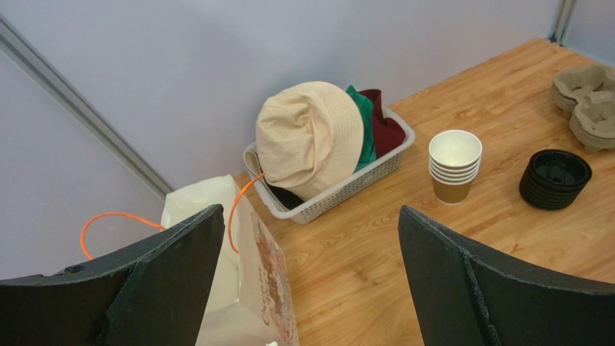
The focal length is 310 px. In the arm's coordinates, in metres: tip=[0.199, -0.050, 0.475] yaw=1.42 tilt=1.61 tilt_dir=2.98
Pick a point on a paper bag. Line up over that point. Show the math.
Paper bag: at (242, 281)
Where the gripper would land: below the picture
Gap right in the picture ≈ -0.147 m
Gap up in the picture ≈ 0.068 m
Picture right, in the arm's axes = (cos(yaw), sin(yaw)) = (cos(1.42), sin(1.42)) = (0.150, 0.989)
Picture up, in the arm's axes = (-sin(yaw), cos(yaw)) = (-0.989, 0.150)
Move = gap right × picture right + gap up × picture up = -0.147 × (0.150, 0.989) + 0.068 × (-0.989, 0.150) = (-0.089, -0.135) m
Goal = tip + move = (0.199, -0.050) + (-0.089, -0.135) = (0.110, -0.185) m
Length of the move = √((-0.089)² + (-0.135)²) = 0.162 m
Lined up to begin with (within 0.02 m)? 0.162 ≥ 0.02, so no
